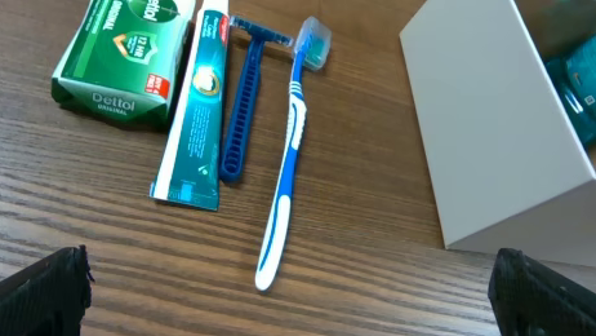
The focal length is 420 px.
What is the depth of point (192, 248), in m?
0.201
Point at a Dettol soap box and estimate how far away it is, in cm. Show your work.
Position in the image: (115, 73)
Edges: (75, 34), (178, 64)
Span in pixels = √((178 - 75)² + (64 - 34)²) = 107 px
Real span ≈ 5.2 cm
Distance = focal length · real span / span in pixels = 420 · 5.2 / 107 = 20.4 cm
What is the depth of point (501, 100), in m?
0.233
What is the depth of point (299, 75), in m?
0.275
